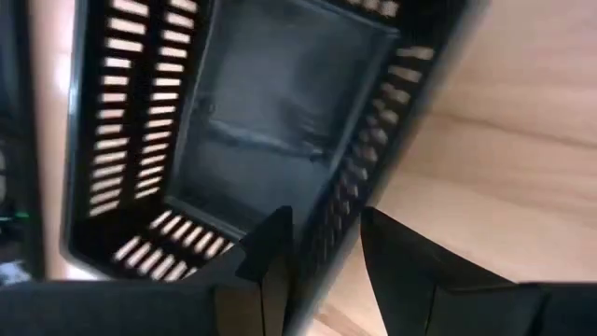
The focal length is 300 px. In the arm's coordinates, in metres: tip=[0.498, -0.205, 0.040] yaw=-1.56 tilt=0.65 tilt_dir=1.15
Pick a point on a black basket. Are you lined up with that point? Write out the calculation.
Black basket: pixel (245, 103)
Spot straight below the gripper: (371, 204)
Error right in the picture ≈ -0.061 m
Error up in the picture ≈ 0.050 m
Picture right, in the arm's axes = (cos(yaw), sin(yaw)) = (cos(-1.56), sin(-1.56)) = (0.011, -1.000)
Picture up, in the arm's axes = (-sin(yaw), cos(yaw)) = (1.000, 0.011)
Move = error right * picture right + error up * picture up = -0.061 * (0.011, -1.000) + 0.050 * (1.000, 0.011) = (0.049, 0.062) m
Target = tip + move = (0.498, -0.205) + (0.049, 0.062) = (0.547, -0.143) m
Distance to move = sqrt(0.049^2 + 0.062^2) = 0.079 m
Lined up (within 0.02 m)? 0.079 >= 0.02, so no
